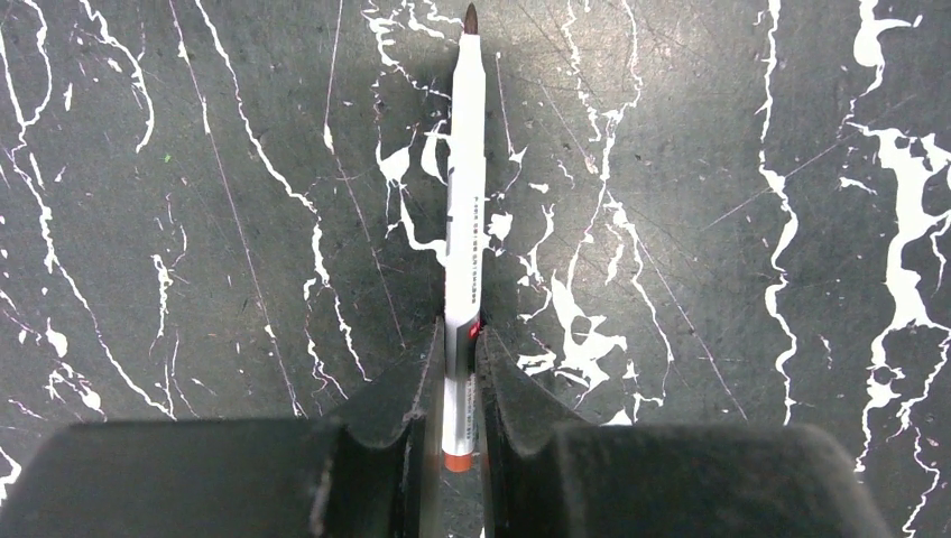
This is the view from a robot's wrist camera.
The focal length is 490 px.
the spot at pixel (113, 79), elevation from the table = 0 millimetres.
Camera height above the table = 136 millimetres.
